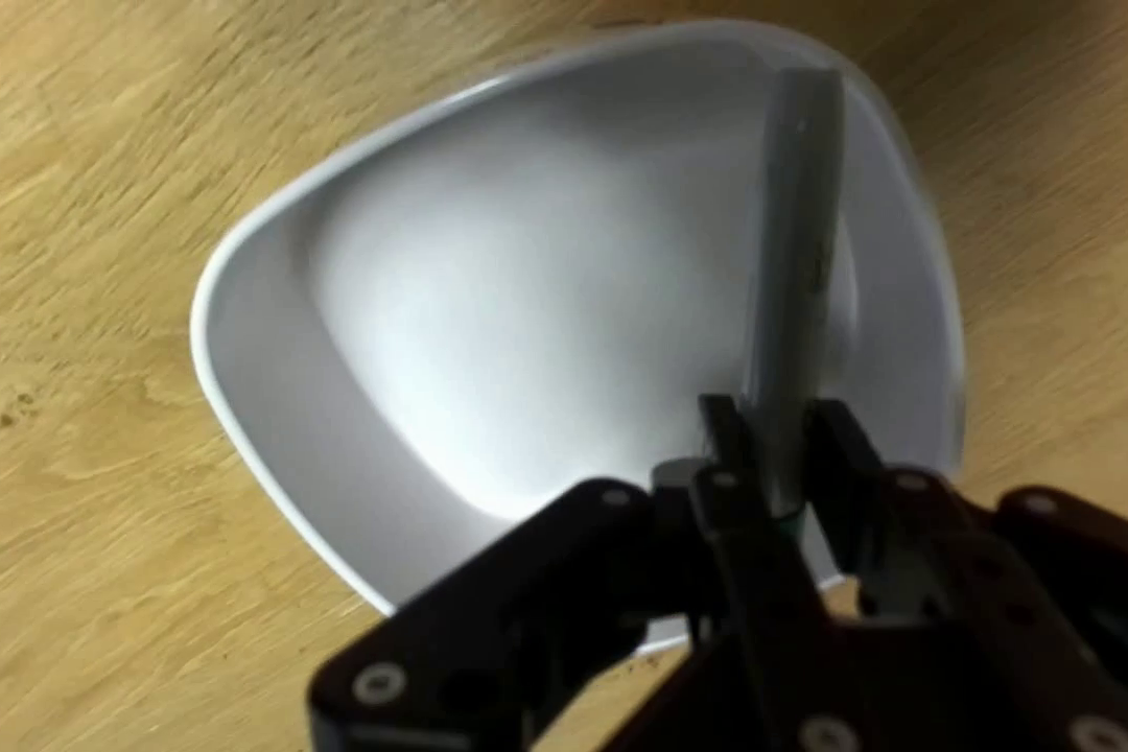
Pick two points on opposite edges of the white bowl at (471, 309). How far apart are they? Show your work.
Actual size ≈ 17.6 cm
Edge pixels: (207, 396), (934, 216)
Size in the image = √((934 - 207)² + (396 - 216)²) = 749 px
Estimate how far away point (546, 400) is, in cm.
26.9
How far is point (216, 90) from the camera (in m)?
0.20
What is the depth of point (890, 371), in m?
0.23
